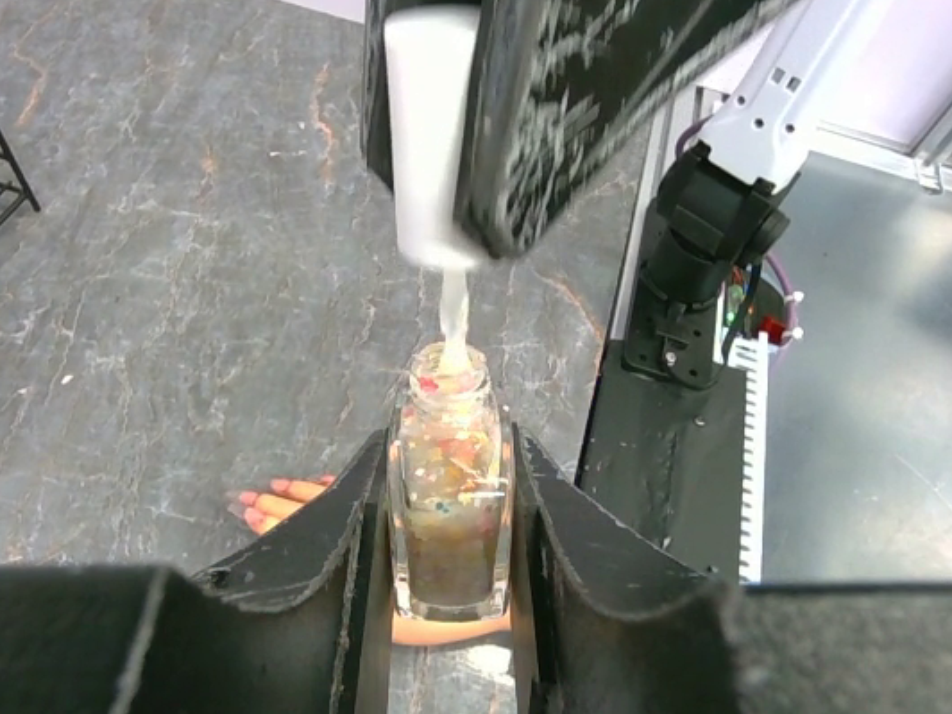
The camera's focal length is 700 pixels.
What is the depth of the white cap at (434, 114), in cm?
8.5
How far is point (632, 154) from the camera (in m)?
0.695
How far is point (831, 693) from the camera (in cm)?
3.1
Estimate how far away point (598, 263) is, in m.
0.604
